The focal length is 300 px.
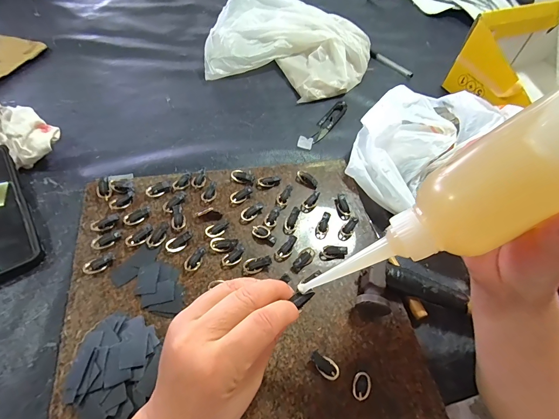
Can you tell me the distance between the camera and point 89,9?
0.569 metres

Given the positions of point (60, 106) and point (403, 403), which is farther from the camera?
point (60, 106)

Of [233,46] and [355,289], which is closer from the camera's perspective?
[355,289]

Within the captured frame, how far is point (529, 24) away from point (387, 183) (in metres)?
0.448

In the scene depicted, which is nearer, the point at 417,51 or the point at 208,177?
the point at 208,177

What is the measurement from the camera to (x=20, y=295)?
27.5 cm

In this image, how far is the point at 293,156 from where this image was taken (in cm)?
39.5

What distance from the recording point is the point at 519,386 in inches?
9.02

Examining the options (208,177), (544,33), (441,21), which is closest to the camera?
(208,177)

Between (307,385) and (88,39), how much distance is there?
616 mm

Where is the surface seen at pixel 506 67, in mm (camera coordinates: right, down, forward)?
(317, -198, 421)

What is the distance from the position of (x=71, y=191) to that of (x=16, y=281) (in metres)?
0.103

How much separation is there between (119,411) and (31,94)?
437 millimetres

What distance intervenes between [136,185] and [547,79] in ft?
2.319

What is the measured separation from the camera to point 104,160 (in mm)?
367

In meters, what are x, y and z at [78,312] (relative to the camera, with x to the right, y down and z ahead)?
(-0.170, 0.088, 0.256)

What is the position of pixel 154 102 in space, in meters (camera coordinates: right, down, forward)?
(-0.181, -0.155, 0.438)

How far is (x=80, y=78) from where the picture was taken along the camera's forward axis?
459 mm

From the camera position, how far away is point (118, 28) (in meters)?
0.538

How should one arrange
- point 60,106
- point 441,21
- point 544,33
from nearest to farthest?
1. point 60,106
2. point 544,33
3. point 441,21

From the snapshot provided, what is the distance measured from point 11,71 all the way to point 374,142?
0.530 meters

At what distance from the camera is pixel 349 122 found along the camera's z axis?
456 mm

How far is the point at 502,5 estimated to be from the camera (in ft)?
2.213
